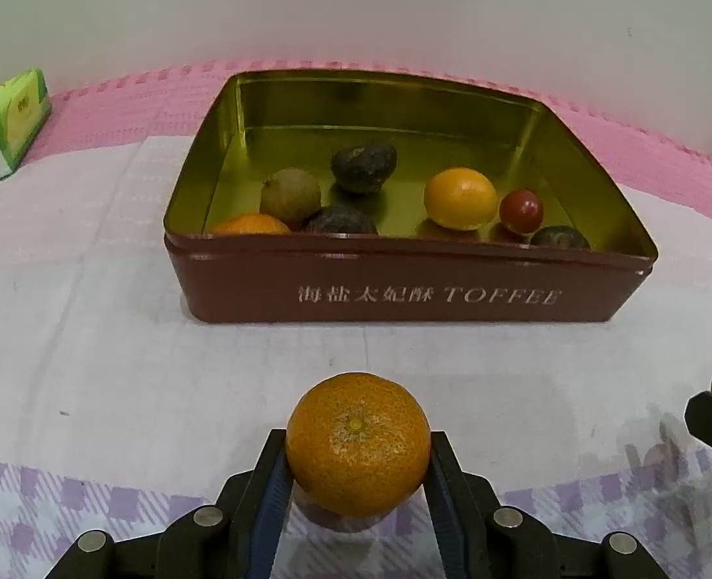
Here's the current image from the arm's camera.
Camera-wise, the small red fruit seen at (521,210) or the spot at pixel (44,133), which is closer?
the small red fruit seen at (521,210)
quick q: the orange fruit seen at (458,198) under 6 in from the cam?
no
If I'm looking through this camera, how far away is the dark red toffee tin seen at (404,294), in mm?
about 166 mm
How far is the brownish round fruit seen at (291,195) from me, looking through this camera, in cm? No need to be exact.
about 16 cm
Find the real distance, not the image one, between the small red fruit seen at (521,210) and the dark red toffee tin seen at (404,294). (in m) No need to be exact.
about 0.10 m
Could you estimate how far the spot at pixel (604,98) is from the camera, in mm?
about 393 mm
